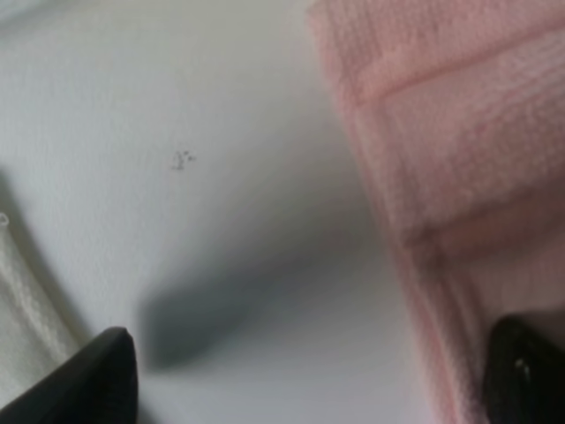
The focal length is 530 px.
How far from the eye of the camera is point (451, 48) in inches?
3.80

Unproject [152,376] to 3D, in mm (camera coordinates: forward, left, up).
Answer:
(123, 31, -37)

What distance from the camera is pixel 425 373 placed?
0.121 meters

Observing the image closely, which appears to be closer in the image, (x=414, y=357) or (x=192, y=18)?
(x=192, y=18)

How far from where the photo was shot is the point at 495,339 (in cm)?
11.3

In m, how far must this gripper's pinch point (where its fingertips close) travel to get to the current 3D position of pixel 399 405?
0.027

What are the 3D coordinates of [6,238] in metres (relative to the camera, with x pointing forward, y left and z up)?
(0.111, 0.058, -0.005)

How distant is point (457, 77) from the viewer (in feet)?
0.321

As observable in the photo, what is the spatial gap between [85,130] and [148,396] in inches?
2.48

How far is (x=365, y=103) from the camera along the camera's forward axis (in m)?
0.100

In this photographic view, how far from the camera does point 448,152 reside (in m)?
0.101

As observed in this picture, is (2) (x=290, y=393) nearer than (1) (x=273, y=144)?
No

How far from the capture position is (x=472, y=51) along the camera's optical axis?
9.6 cm

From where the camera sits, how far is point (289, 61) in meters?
0.096

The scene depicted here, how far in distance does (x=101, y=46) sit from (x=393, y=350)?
86 mm

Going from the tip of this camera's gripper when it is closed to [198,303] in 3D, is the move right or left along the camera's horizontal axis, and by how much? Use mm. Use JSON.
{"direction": "left", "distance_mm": 23}

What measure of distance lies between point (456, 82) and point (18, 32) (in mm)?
79

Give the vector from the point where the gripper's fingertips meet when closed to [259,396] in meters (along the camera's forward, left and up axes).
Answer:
(0.001, 0.010, -0.012)

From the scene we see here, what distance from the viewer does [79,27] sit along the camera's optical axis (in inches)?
3.74

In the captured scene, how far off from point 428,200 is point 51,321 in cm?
8.4

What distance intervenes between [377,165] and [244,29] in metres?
0.035

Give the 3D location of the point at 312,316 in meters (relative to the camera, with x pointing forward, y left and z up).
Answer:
(0.117, -0.005, -0.022)
